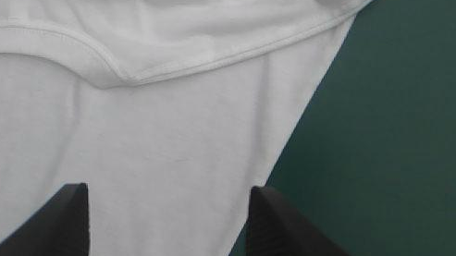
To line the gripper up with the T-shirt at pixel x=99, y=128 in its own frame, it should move 2 inches to the left and 2 inches down.
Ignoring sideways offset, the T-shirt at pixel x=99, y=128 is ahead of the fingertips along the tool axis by 7 inches.
